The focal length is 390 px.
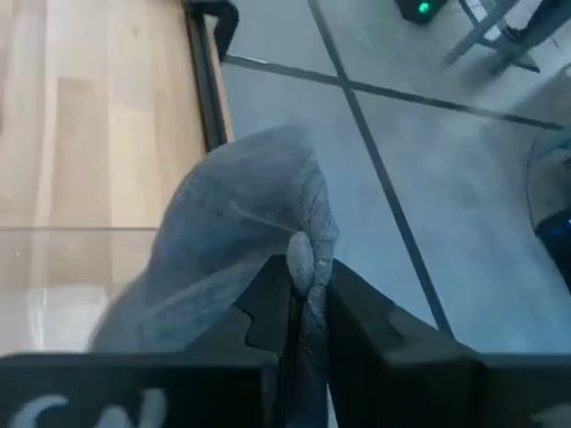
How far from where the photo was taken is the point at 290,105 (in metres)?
2.001

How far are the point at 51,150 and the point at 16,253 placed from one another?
10.4cm

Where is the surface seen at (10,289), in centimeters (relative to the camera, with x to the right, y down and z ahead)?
(-20.4, 5.6, 27.0)

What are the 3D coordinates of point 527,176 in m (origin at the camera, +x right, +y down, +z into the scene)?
(1.648, -0.256, 2.748)

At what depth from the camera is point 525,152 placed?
9.690 feet

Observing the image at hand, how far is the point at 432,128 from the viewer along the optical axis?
8.334 ft

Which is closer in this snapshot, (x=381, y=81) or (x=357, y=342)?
(x=357, y=342)

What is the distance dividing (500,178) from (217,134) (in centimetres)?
263.4

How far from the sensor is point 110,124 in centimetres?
37.9

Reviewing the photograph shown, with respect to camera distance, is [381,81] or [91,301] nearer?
[91,301]

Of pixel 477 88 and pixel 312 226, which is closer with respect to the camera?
pixel 312 226

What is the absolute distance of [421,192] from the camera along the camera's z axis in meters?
2.160

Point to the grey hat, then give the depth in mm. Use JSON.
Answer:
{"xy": [303, 252], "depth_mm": 93}

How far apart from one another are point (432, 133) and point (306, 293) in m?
2.646

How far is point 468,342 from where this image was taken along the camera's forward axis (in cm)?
177.8

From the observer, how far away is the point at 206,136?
428 mm

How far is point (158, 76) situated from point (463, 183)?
229.0cm

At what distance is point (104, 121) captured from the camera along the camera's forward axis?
1.236ft
